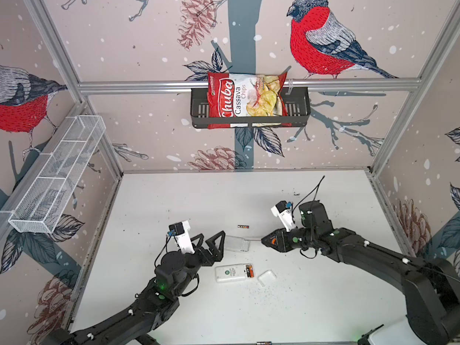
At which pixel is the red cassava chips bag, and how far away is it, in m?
(229, 95), 0.884 m
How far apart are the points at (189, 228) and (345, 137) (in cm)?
80.5
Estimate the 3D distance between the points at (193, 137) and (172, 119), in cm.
11.3
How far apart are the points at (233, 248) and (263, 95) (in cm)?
53.6
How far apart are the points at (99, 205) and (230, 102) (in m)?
0.711
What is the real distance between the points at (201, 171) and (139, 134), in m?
0.313
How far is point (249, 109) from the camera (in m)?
0.895
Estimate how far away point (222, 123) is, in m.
0.905
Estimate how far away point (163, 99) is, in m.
1.019
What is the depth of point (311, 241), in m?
0.697
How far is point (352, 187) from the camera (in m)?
1.177
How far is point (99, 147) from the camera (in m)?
1.134
